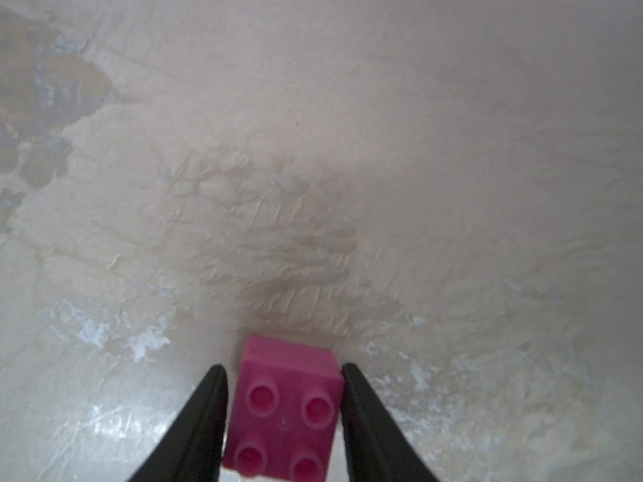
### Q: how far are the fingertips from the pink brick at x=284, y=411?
The pink brick at x=284, y=411 sits 0.010 m from the gripper's fingertips.

